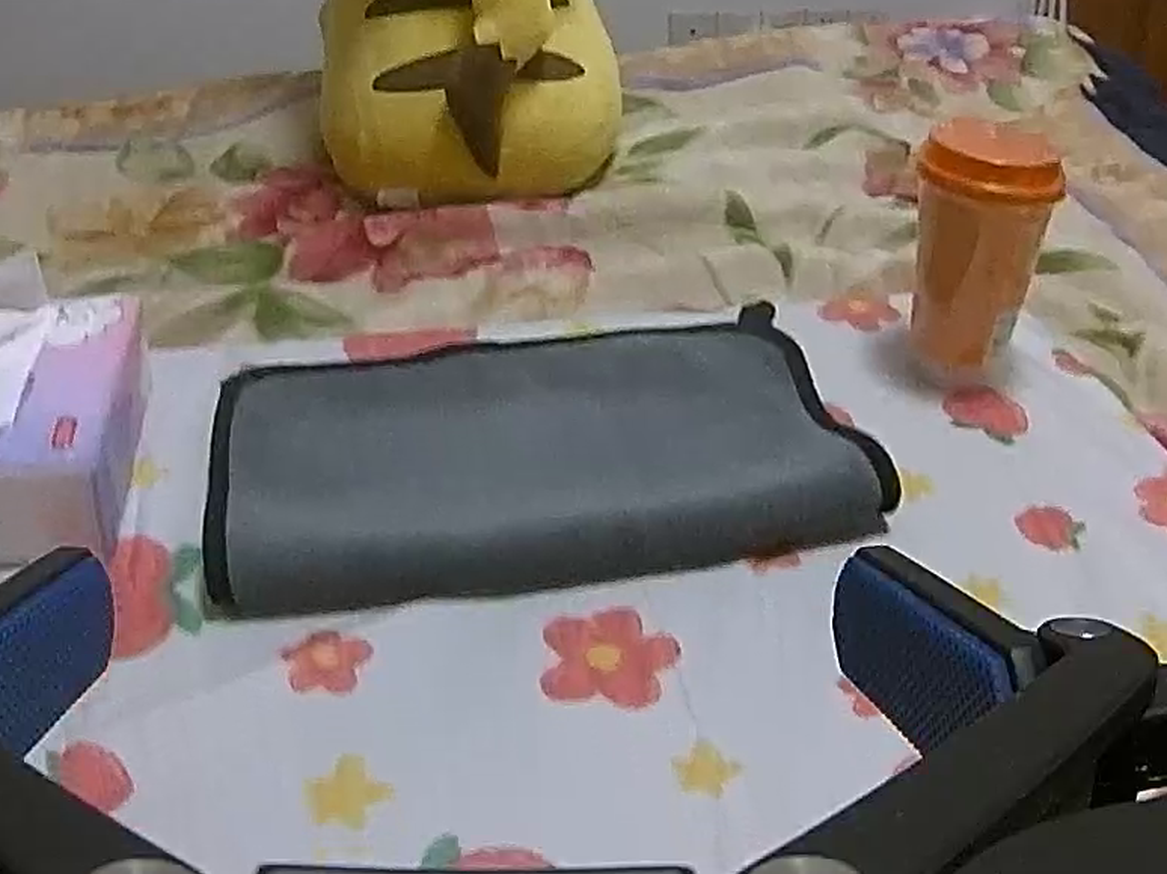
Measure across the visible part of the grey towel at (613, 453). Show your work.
Real size ≈ 30.9 cm
Opposite edges: (205, 504), (851, 424)
Apparent size = √((851 − 205)² + (504 − 424)²) = 651 px
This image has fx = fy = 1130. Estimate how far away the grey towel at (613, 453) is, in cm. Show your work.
Distance = focal length × real size ÷ apparent size = 1130 × 30.9 ÷ 651 = 53.6 cm
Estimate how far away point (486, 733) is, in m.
0.391
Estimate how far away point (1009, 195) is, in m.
0.523
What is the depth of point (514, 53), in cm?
78.3
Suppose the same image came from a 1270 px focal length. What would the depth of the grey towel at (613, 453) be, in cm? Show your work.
Distance = focal length × real size ÷ apparent size = 1270 × 30.9 ÷ 651 = 60.3 cm
